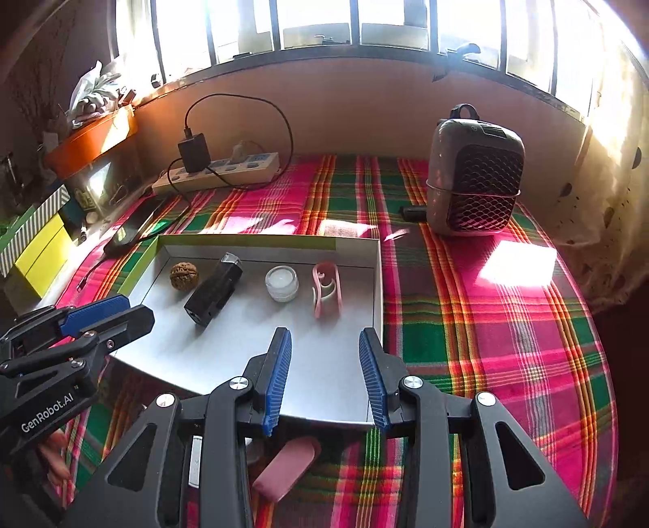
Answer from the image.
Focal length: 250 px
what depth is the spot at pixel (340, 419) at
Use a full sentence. The spot at pixel (340, 419) has a depth from the camera of 0.143 m.
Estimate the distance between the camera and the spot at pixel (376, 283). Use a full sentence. Measured from the camera, the spot at pixel (376, 283) is 0.197 m away.
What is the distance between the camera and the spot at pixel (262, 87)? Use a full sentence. The spot at pixel (262, 87) sits 0.360 m from the camera.
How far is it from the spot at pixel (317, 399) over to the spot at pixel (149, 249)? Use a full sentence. A straight line from the spot at pixel (317, 399) to the spot at pixel (149, 249) would be 0.227 m long.
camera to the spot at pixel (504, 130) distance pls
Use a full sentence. In this image, the depth of the spot at pixel (504, 130) is roughly 0.172 m.
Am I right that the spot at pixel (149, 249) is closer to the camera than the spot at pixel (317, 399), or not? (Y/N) N
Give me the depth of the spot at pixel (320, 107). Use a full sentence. The distance between the lens and the spot at pixel (320, 107) is 0.382 m.
